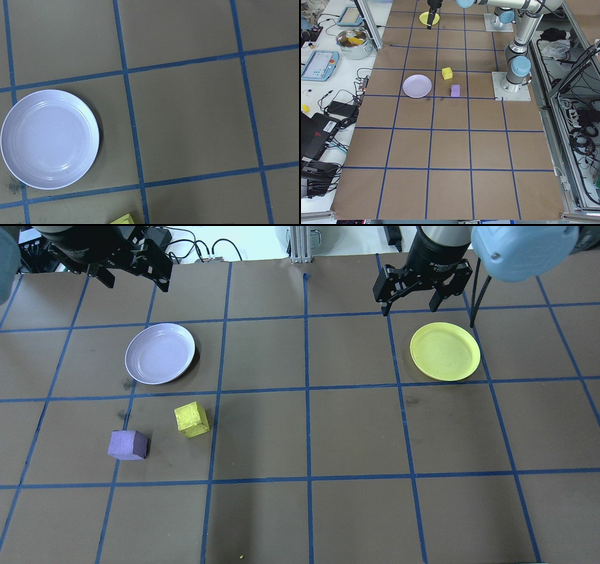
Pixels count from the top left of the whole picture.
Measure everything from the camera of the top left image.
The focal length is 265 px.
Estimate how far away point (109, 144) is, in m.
0.545
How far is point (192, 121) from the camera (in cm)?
54.2
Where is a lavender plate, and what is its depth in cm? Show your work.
Pixel: (49, 138)
Edges: (0, 148), (98, 131)
Size in the image = √((98 − 0)² + (148 − 131)²) = 99 px
True size ≈ 19.8 cm
Distance = focal length × true size / size in the image = 265 × 19.8 / 99 = 53.0 cm
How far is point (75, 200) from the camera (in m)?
0.537
